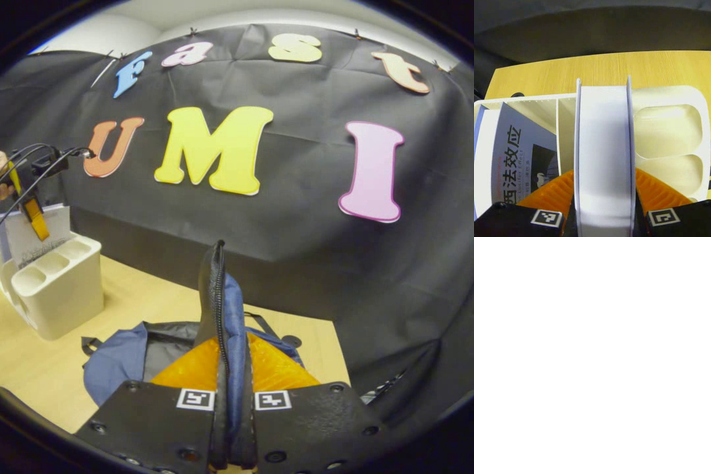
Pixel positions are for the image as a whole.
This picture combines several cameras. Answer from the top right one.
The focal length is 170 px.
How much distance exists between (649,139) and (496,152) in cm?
15.8

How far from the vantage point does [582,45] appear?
0.408 meters

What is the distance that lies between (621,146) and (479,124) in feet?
0.445

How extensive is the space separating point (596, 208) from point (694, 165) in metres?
0.140

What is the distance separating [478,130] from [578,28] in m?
0.338

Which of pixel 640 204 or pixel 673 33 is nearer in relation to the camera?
pixel 640 204

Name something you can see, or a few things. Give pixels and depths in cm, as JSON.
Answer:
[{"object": "wooden table", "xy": [639, 66], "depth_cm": 40.9}, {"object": "white book", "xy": [604, 160], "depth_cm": 10.7}, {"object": "white bookshelf", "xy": [691, 98], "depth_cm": 17.1}]

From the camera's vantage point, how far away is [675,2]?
242mm

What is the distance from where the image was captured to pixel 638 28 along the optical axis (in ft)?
1.095

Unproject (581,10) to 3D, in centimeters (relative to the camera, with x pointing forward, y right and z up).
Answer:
(28.9, -2.8, 26.0)

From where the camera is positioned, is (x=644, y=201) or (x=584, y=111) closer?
(x=644, y=201)

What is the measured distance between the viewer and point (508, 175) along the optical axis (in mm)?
133

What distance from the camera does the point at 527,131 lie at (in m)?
0.177

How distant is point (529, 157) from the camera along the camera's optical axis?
17.2 centimetres

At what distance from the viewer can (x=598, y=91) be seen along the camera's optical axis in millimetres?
124

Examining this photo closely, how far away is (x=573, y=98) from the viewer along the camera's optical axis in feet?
0.662

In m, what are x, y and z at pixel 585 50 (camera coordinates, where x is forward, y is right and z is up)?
(0.426, -0.022, 0.212)

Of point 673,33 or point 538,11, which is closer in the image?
point 538,11
